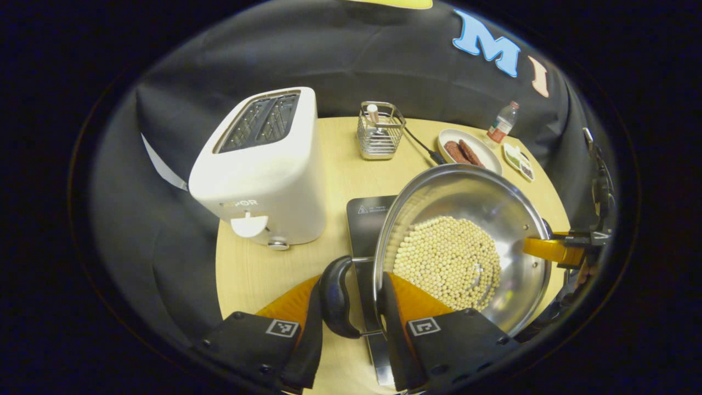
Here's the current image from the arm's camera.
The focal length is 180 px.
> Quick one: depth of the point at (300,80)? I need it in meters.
0.311 m.
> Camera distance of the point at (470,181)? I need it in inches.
7.8 in.
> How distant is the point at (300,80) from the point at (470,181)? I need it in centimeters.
40.7 cm.
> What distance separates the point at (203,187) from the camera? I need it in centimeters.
10.8 cm.
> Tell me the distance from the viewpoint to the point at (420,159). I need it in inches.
15.0 in.
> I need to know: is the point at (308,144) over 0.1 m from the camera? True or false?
True.
